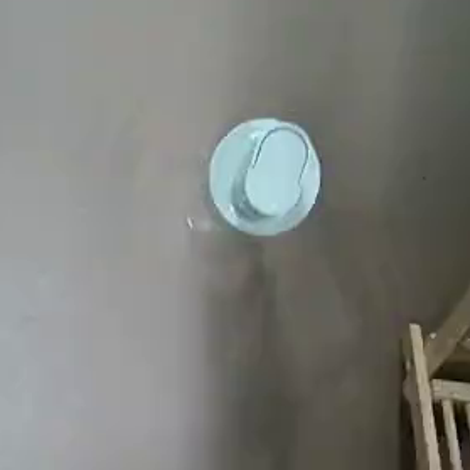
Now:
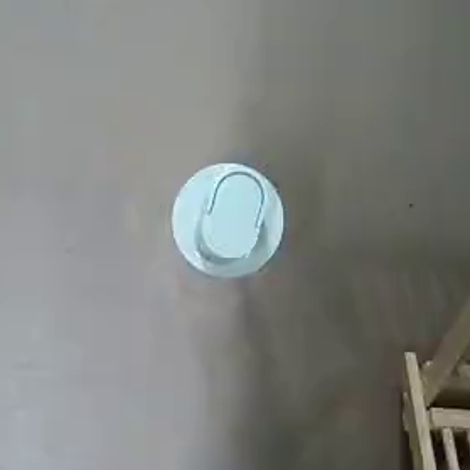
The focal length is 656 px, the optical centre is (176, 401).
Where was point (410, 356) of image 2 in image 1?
[414, 327]
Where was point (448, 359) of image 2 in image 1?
[454, 332]
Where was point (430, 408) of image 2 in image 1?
[432, 380]
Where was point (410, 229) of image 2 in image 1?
[422, 202]
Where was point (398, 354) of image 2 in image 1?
[403, 325]
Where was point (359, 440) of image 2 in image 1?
[359, 409]
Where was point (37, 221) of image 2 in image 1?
[50, 172]
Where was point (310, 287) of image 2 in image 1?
[321, 254]
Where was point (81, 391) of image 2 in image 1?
[87, 348]
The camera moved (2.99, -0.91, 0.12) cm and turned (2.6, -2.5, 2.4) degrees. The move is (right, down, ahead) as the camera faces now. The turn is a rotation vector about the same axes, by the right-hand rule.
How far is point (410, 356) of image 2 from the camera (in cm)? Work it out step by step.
In image 1: (414, 327)
Lens distortion: small
Without the rotation = (414, 327) rotated by (-2.6, 2.5, -2.4) degrees = (443, 345)
Parallax in x = 443 − 410 = 33 px
Pixels from centre = 443 − 176 = 267 px
Depth = (focal length × move right − pixels from centre × move ahead) ÷ parallax = (656 × 2.99 − 267 × 0.12) ÷ 33 = (1961.44 − 32.04) ÷ 33 = 1929.4 ÷ 33 = 58.5 cm
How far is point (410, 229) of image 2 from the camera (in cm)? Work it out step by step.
In image 1: (422, 202)
Lens distortion: small
Without the rotation = (422, 202) rotated by (-2.6, 2.5, -2.4) degrees = (444, 220)
Parallax in x = 444 − 410 = 34 px
Pixels from centre = 444 − 176 = 268 px
Depth = (focal length × move right − pixels from centre × move ahead) ÷ parallax = (656 × 2.99 − 268 × 0.12) ÷ 34 = (1961.44 − 32.16) ÷ 34 = 1929.28 ÷ 34 = 56.7 cm
